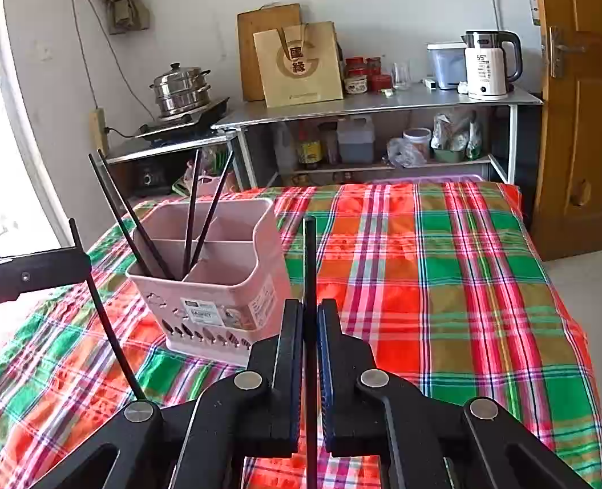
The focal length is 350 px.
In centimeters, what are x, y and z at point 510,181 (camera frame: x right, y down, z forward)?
(77.3, -22.1, 111.7)

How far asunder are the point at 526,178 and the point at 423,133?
0.505m

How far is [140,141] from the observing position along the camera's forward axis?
1.466 m

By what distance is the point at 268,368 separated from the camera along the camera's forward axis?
8.8cm

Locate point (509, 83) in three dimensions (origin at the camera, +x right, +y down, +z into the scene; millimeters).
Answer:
(718, -544, 958)

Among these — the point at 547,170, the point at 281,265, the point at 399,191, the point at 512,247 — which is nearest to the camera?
the point at 281,265

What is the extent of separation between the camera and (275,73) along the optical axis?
1252 millimetres

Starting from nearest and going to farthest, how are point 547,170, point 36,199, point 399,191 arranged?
point 399,191 → point 547,170 → point 36,199

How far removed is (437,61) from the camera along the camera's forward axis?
1.153 meters

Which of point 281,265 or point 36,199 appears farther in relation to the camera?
point 36,199

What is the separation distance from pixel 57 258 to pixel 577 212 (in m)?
1.621

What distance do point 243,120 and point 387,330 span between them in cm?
109.1

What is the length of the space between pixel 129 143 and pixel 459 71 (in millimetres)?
1481

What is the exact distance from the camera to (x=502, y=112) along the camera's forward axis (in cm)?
123.6

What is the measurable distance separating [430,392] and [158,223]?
32.8 centimetres

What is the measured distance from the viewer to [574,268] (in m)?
1.196

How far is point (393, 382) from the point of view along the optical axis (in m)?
0.078

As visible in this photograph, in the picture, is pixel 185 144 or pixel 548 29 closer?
pixel 548 29

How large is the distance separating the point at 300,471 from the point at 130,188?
1650mm

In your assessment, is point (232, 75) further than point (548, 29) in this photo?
Yes

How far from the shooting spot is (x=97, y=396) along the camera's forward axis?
1.062 ft

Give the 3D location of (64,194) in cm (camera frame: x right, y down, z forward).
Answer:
(-101.8, -19.6, 125.0)

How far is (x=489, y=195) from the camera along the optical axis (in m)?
0.520
